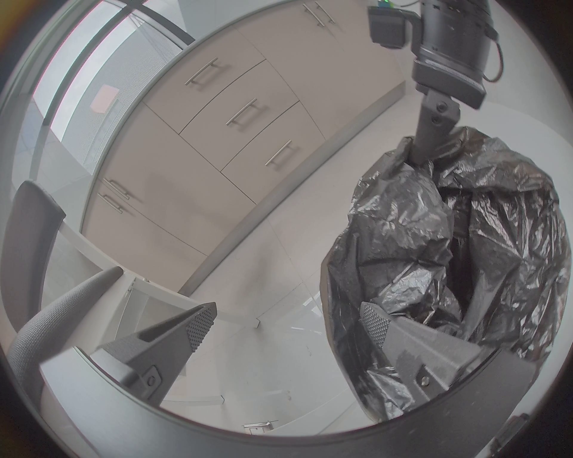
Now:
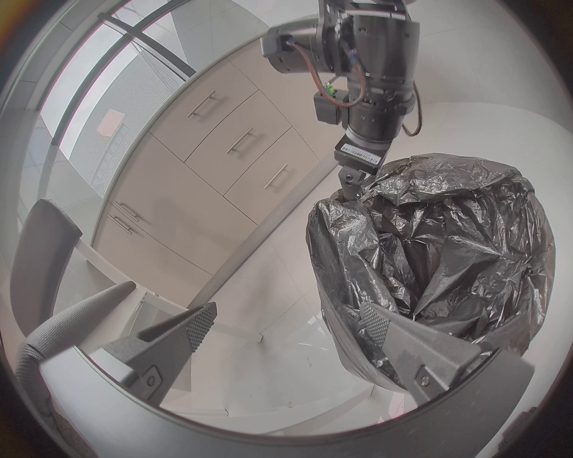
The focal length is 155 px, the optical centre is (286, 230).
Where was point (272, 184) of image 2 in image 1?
[274, 161]
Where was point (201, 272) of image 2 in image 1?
[195, 253]
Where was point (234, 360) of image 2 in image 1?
[230, 345]
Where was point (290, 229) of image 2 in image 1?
[290, 209]
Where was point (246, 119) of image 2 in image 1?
[250, 90]
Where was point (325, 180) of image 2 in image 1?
[330, 160]
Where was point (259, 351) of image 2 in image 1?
[256, 336]
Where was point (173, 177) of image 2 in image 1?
[166, 150]
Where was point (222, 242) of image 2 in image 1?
[218, 221]
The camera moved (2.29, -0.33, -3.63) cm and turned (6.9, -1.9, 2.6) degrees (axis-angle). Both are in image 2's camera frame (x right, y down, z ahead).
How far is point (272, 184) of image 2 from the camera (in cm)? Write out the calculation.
Same point in image 1: (274, 161)
Lens distortion: small
Without the rotation = (274, 161) rotated by (-6.9, 1.9, -2.6) degrees = (277, 183)
Disparity in x = 277 - 272 = 5 px, too small to triangulate
Estimated depth ≈ 71.2 cm
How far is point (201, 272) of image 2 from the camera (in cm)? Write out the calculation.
Same point in image 1: (195, 253)
Lens distortion: too large to triangulate
Estimated depth ≈ 75.4 cm
